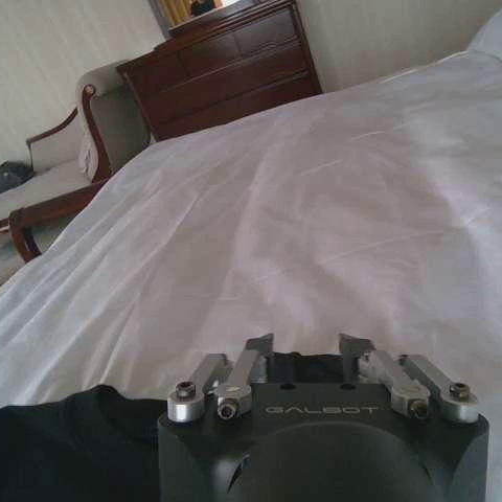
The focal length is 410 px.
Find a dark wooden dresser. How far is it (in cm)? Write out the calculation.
Location: (237, 62)
Edges: (134, 92), (306, 38)
Size in pixels = √((306 - 134)² + (92 - 38)²) = 180 px
Real size ≈ 108.8 cm
Depth = focal length × real size / size in pixels = 410 × 108.8 / 180 = 247.8 cm
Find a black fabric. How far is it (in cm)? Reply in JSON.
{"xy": [85, 447], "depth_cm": 31.4}
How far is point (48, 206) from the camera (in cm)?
135.9
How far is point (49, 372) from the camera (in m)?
0.438
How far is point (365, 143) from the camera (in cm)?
67.5
